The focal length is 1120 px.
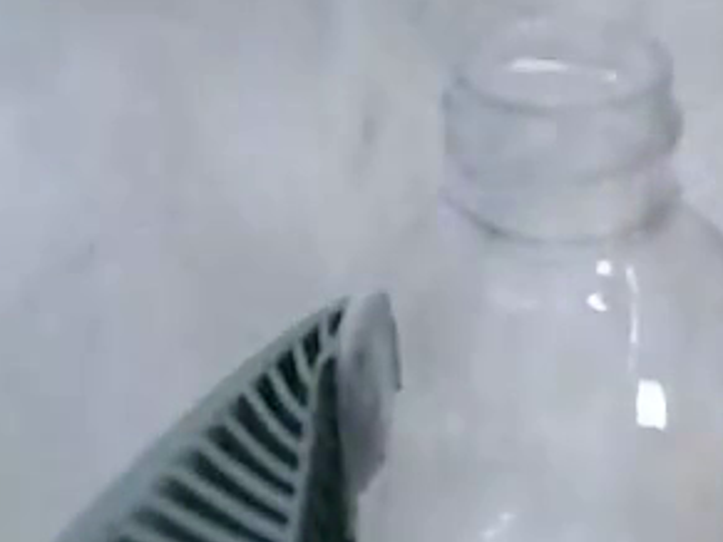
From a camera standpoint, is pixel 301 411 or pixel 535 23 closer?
pixel 301 411

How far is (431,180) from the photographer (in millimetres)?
177

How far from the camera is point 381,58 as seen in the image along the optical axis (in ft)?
0.568

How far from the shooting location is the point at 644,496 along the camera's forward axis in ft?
0.343

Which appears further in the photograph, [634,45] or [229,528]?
[634,45]

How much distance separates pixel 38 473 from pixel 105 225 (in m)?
0.042

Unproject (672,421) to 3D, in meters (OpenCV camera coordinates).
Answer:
(0.029, 0.014, 0.105)

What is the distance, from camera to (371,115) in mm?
175

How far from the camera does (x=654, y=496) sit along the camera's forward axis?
0.105m

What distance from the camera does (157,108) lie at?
0.581 ft

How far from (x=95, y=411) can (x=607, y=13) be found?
103 mm

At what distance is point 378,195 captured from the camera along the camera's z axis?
0.178m

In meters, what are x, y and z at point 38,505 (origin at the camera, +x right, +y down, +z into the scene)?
(-0.051, 0.037, 0.194)

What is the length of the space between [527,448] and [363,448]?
0.016 metres

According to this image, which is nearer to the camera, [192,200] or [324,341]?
[324,341]

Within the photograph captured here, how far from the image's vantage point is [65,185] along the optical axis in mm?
181

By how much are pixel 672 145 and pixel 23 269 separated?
103 millimetres
